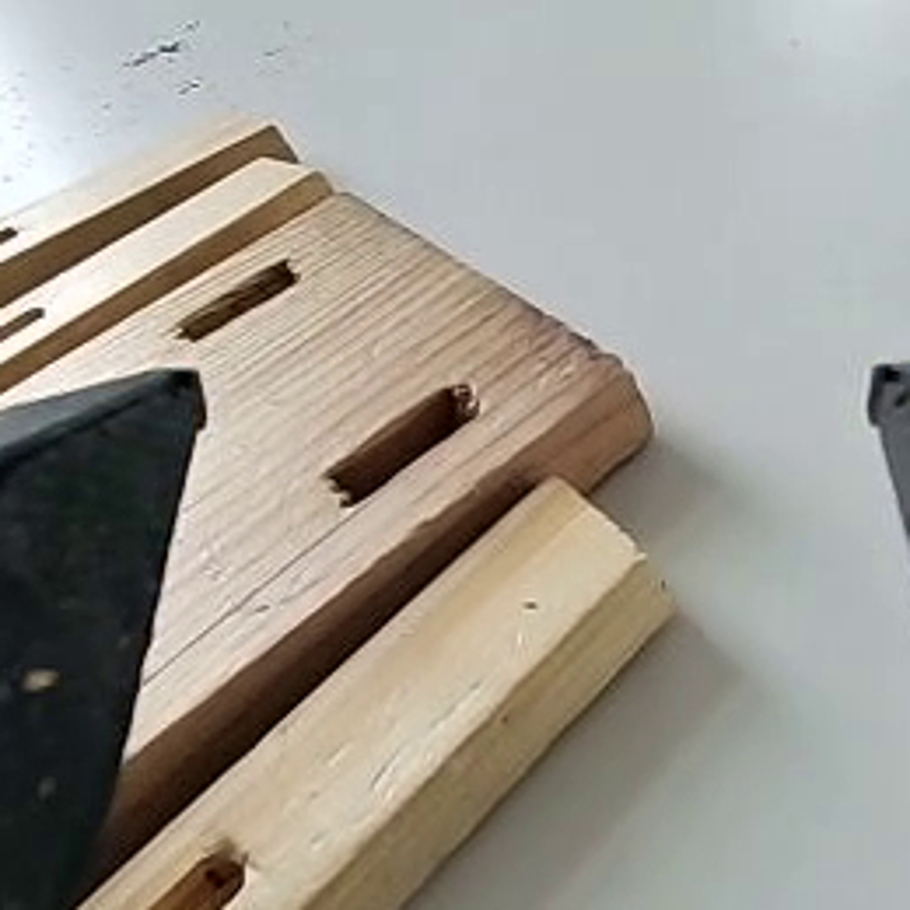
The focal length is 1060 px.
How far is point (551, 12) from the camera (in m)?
0.441
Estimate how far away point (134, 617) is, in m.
0.089
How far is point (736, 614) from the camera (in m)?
0.210
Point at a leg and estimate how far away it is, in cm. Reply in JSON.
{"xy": [393, 740], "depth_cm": 18.3}
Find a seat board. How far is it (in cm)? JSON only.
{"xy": [362, 355], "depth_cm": 26.2}
